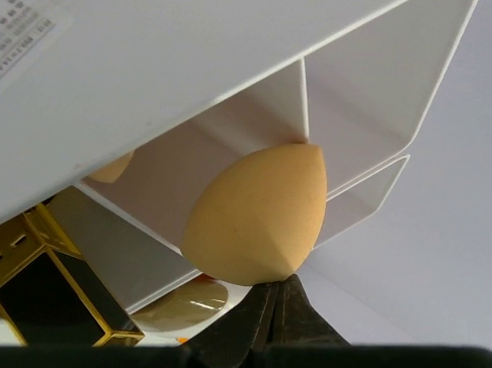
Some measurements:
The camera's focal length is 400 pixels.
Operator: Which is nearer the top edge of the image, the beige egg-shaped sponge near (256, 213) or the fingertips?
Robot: The beige egg-shaped sponge near (256, 213).
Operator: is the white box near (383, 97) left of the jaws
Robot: No.
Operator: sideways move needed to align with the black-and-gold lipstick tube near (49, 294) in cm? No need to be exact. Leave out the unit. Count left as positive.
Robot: 7
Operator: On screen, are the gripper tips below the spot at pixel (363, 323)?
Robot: No.
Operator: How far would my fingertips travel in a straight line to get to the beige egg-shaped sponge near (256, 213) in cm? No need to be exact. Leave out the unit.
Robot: 4
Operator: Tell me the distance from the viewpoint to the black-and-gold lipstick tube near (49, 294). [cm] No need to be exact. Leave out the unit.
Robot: 12
